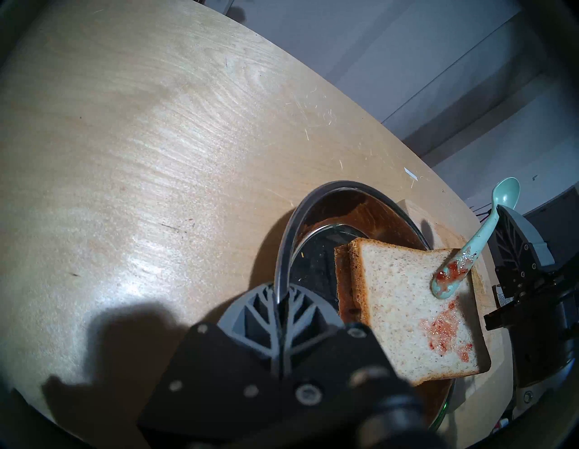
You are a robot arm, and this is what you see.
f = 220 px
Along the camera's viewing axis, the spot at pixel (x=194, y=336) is 7.1 cm out.
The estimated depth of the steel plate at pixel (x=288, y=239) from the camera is 11.8 cm.
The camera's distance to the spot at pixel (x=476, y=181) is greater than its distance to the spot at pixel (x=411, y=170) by 166.8 cm.
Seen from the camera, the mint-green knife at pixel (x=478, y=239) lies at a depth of 17.9 cm.
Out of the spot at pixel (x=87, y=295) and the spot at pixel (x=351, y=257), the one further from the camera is the spot at pixel (x=351, y=257).
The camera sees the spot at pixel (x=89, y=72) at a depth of 12.2 cm.
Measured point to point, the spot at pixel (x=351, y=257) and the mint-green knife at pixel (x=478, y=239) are 13.4 cm apart.
